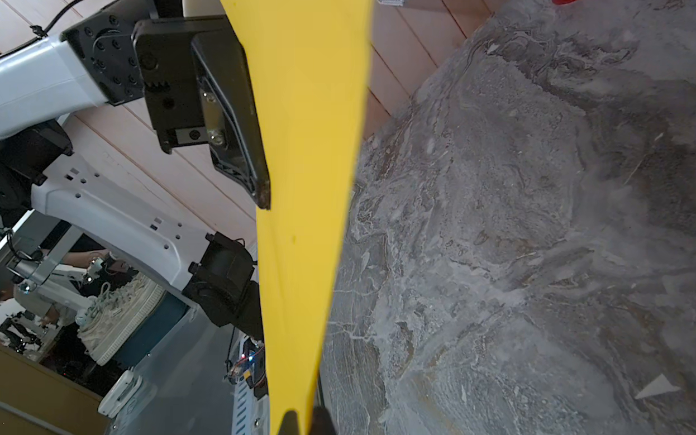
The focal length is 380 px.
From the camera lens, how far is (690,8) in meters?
0.371

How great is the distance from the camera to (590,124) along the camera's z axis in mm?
375

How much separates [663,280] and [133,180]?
0.814 metres

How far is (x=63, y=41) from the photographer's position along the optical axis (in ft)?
0.926

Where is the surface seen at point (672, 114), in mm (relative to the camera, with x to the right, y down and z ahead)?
(253, -76, 324)

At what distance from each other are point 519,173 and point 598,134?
0.070 metres

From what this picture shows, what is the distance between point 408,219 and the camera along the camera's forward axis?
48.8 centimetres

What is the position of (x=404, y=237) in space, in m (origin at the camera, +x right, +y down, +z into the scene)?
(0.066, 0.023, 0.472)

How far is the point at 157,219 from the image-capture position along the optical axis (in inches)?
16.86

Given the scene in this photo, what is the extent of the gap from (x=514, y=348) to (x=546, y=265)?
70 mm

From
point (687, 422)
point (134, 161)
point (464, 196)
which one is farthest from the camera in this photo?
point (134, 161)

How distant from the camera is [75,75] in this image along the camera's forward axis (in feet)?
0.971

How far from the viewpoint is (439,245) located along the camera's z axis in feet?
1.391

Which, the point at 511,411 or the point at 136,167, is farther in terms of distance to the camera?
the point at 136,167

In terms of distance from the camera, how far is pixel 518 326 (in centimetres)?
31.1

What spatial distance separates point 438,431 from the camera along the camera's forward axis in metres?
0.305

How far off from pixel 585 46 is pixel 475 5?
30.3 centimetres

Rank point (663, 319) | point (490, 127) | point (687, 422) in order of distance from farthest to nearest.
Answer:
point (490, 127)
point (663, 319)
point (687, 422)

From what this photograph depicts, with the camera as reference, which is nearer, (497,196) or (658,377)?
(658,377)

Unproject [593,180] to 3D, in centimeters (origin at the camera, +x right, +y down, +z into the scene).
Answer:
(20.4, -2.9, 33.8)

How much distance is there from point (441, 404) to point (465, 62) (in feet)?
1.661

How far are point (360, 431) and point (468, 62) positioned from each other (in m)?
0.532

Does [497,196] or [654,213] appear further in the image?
[497,196]
